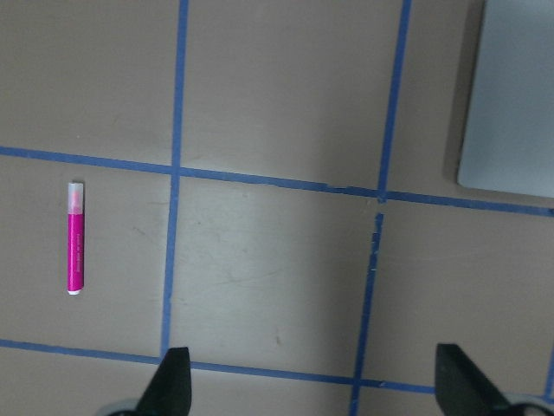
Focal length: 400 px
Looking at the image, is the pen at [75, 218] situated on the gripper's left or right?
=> Left
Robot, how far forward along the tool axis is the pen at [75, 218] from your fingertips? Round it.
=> 0.31 metres
